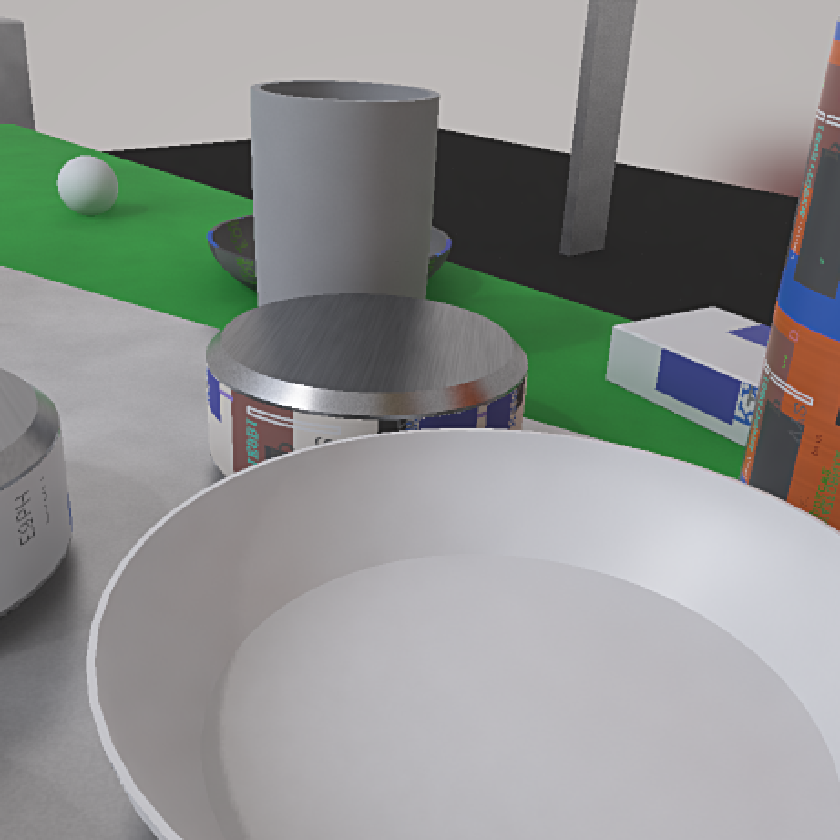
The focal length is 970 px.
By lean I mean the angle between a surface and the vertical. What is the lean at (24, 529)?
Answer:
0 deg
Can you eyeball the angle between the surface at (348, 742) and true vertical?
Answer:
90 deg
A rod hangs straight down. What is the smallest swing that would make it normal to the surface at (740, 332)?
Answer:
0 deg
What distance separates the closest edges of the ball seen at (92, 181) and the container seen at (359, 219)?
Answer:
201 millimetres
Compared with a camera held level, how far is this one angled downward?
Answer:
24 deg
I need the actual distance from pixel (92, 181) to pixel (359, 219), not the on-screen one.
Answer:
261 millimetres
